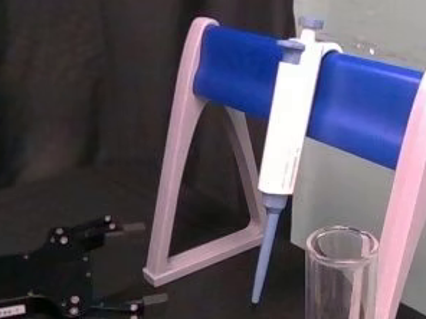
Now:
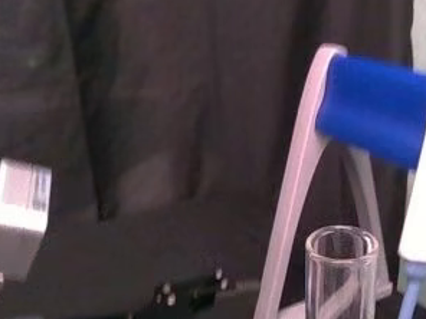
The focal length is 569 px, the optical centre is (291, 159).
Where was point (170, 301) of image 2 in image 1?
[63, 240]
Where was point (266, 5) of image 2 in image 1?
out of view
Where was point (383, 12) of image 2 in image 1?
out of view
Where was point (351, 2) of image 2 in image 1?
out of view
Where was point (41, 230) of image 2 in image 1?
out of view
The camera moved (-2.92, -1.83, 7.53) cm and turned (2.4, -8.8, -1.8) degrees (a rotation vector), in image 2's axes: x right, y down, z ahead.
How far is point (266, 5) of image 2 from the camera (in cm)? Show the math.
In image 1: out of view, so can't triangulate
Depth by eye: about 80.2 cm
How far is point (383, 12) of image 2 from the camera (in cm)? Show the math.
In image 1: out of view, so can't triangulate
Depth by eye: about 84.6 cm
